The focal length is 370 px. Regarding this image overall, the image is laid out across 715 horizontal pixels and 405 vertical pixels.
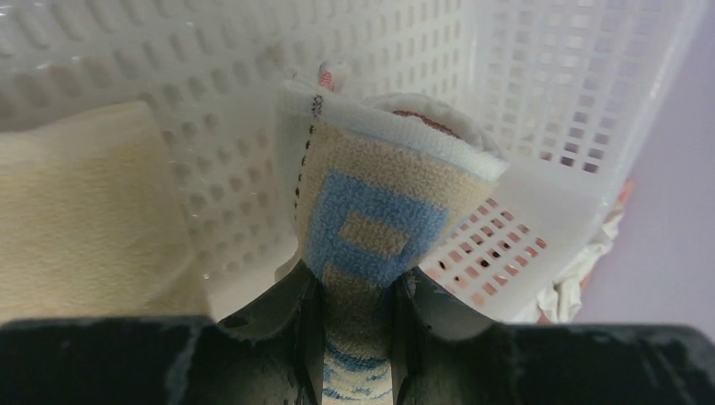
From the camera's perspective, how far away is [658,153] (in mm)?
343

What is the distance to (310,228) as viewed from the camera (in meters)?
0.099

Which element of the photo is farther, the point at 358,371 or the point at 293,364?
the point at 358,371

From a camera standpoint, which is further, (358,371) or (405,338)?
(358,371)

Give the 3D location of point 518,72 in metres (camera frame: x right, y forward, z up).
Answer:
(0.093, 0.218, 0.079)

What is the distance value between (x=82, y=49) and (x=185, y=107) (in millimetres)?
36

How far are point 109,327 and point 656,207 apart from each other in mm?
460

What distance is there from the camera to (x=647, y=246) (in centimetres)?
38.8

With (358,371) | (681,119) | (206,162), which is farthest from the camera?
(681,119)

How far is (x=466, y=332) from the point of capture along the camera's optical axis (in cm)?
6.4

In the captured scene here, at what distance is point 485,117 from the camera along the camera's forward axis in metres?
0.247

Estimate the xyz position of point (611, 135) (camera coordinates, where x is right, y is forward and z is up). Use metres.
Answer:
(0.139, 0.201, 0.038)

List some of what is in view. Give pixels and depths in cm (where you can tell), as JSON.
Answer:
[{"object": "white basket", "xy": [548, 101], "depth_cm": 21.5}, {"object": "yellow roll", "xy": [76, 219]}, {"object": "rolled lettered towel", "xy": [375, 224], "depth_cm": 9.2}]

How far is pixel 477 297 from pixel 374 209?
0.146 meters

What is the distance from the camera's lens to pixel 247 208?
0.184 meters

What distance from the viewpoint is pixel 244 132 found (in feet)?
0.544

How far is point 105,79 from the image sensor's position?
12.6 cm
